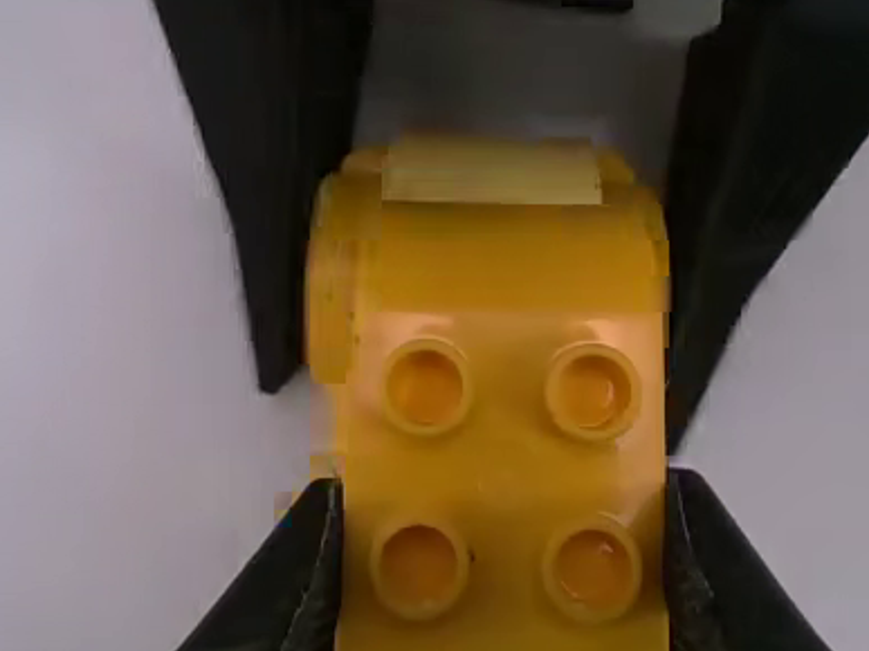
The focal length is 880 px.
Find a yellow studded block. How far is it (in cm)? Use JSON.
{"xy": [490, 288], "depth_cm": 8.8}
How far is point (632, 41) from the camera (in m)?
0.18
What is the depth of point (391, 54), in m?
0.17
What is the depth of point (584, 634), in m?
0.08
